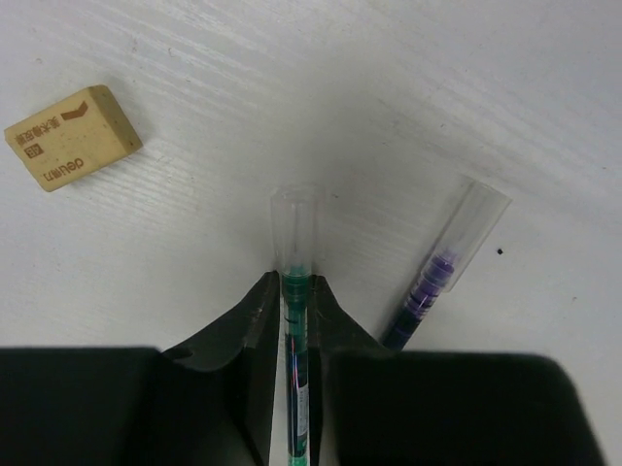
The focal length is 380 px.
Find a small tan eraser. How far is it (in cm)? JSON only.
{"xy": [83, 133], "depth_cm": 11.2}
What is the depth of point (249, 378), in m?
0.075
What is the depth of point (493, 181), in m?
0.130
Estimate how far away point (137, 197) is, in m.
0.133
